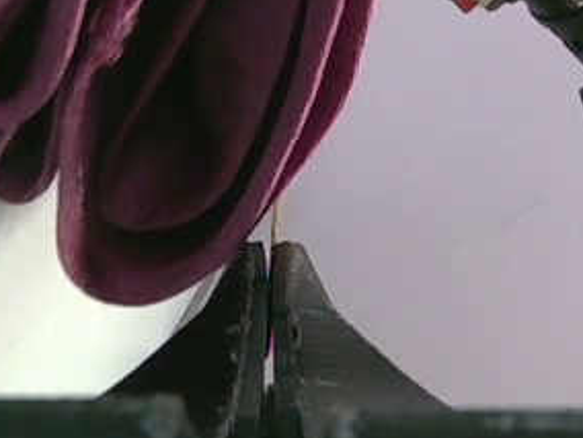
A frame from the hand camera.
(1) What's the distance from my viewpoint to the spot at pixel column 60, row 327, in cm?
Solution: ~20.9 centimeters.
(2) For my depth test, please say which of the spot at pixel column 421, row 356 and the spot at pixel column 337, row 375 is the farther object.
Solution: The spot at pixel column 421, row 356.
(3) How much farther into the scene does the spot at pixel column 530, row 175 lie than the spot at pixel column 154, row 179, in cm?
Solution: ~72.4 centimeters.
